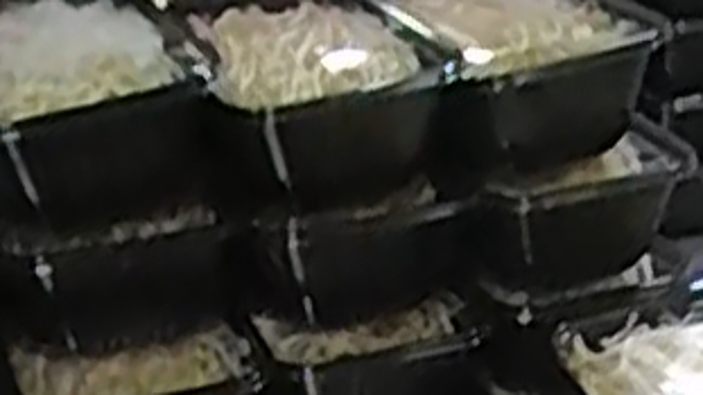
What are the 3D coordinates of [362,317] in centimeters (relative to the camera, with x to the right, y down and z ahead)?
(0.6, 6.0, 71.9)

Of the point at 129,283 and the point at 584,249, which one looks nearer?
the point at 129,283

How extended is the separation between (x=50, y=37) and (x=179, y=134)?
9.6 cm

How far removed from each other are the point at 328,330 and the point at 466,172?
10.4cm

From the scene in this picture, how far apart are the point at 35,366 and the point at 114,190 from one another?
3.74 inches

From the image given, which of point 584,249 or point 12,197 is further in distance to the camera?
point 584,249

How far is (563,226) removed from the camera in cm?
73.8

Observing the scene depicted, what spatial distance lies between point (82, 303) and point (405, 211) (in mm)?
158

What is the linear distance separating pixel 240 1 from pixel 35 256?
8.56 inches

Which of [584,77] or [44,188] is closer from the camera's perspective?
[44,188]

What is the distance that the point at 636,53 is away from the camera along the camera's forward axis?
714 mm

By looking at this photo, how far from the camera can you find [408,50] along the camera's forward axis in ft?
2.279

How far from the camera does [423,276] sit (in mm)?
722

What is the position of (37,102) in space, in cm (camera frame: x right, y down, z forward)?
(-13.4, -4.0, 62.6)

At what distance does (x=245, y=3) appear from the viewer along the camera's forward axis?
77.3 cm

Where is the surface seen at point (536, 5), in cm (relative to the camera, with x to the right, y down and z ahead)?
(9.6, -9.9, 76.0)

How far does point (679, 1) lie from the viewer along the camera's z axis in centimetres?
113.6

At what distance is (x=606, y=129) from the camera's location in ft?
2.415

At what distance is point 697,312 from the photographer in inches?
27.45

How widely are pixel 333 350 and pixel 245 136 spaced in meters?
0.118

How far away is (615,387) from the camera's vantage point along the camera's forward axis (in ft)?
2.170
